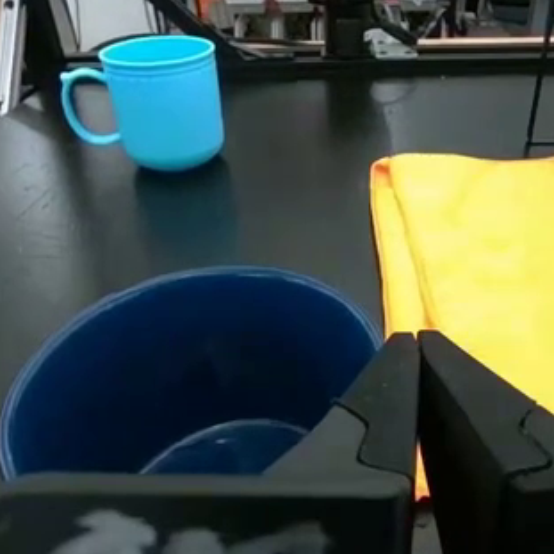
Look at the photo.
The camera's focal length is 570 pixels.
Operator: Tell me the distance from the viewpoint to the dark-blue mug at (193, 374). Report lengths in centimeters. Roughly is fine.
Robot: It's roughly 23 centimeters from the lens.
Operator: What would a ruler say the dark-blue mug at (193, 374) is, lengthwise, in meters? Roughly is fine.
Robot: 0.11 meters.
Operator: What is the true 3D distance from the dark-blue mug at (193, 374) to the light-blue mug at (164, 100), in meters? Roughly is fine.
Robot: I'd say 0.28 meters.
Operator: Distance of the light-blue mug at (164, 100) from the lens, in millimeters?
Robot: 436 millimeters, roughly.
